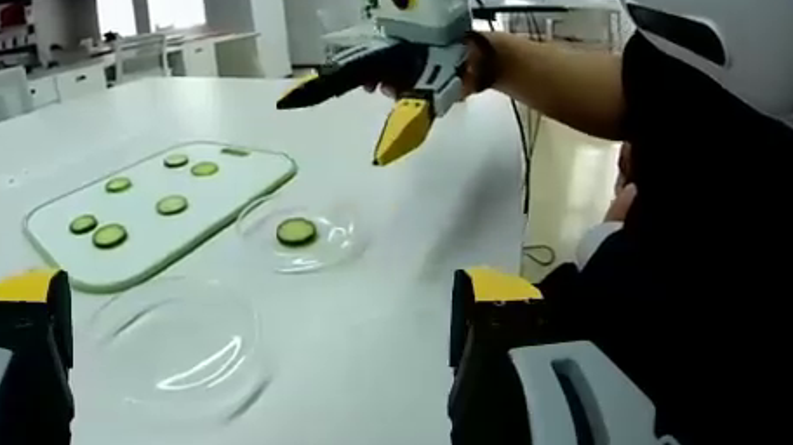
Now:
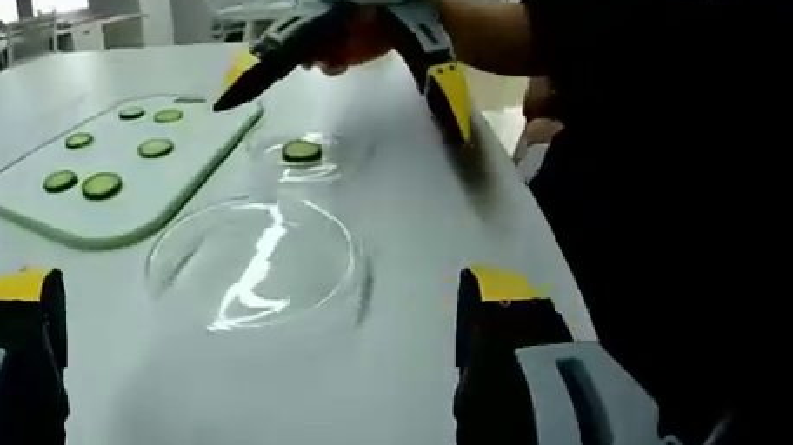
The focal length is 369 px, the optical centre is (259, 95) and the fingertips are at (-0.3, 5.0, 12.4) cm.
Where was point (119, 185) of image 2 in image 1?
[123, 237]
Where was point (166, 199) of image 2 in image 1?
[153, 258]
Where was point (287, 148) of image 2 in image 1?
[283, 227]
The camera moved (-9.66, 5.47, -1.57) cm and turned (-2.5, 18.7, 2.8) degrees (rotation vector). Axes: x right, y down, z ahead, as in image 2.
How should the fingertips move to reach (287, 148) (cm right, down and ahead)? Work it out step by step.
Match in image 1: (283, 227)
Lens distortion: small
With the camera's turn undone = (283, 227) rotated by (2.5, -18.7, -2.8) degrees = (167, 214)
Shift in x = 167 - 287 = -120 px
Pixels from centre = 167 - 259 = -92 px
Depth = (focal length × move right - pixels from centre × move ahead) / shift = (369 × (-9.66) - (-92) × (-1.57)) / (-120) = (-3564.54 - 144.44) / (-120) = -3708.98 / (-120) = 30.9 cm
Right of the camera = (x - centre x) × depth / focal length = (287 - 259) × 30.9 / 369 = 2.3 cm
Down from the camera = (y - centre y) × depth / focal length = (148 - 95) × 30.9 / 369 = 4.4 cm
Offset = (right, down, depth) - fingertips = (2.3, 4.4, 30.9) - (-0.3, 5.0, 12.4) = (2.6, -0.6, 18.5) cm
Between the fingers? no
